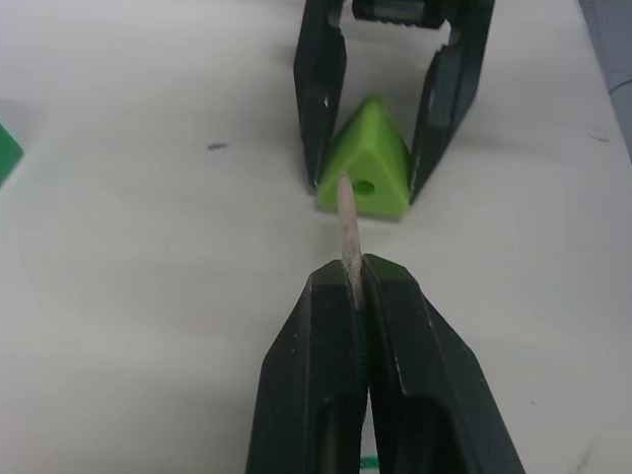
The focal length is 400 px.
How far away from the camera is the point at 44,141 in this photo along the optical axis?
16.1 cm

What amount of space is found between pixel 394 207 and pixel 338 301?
2.79 inches

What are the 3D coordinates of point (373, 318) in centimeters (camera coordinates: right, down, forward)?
(1.0, 1.5, 7.2)

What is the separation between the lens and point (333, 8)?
0.135m

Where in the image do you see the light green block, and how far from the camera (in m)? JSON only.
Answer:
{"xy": [370, 164], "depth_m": 0.129}

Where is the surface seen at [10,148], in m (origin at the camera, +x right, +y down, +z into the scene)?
(-0.111, -0.032, 0.143)

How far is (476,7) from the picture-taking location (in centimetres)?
12.6

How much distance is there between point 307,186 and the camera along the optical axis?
0.149 m

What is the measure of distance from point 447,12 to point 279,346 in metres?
0.126

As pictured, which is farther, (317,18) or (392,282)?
(317,18)

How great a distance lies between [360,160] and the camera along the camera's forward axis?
0.129m

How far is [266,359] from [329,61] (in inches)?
3.99

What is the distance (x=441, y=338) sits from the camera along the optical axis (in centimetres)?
6.6

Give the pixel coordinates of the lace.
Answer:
(349, 223)

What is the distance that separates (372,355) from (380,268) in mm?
19

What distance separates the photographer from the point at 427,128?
123 millimetres

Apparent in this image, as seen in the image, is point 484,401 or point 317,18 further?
point 317,18

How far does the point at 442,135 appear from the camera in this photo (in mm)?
123
